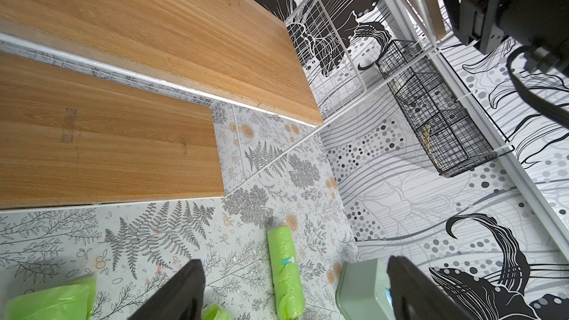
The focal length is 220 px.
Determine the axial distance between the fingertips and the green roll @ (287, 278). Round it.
approx. 20 cm
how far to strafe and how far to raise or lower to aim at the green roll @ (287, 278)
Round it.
left by 1 cm and down by 31 cm
